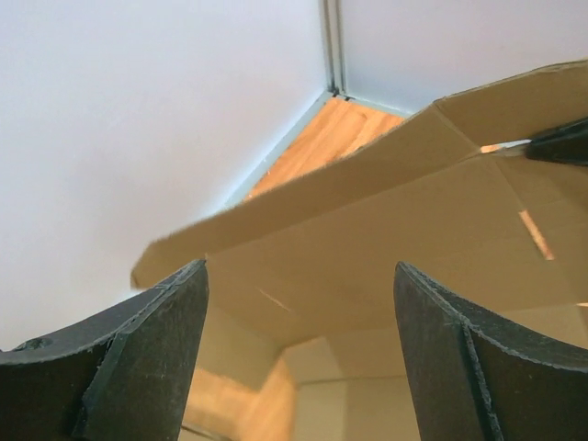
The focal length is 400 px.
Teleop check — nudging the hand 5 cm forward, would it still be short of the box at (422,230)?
yes
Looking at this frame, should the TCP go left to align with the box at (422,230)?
no
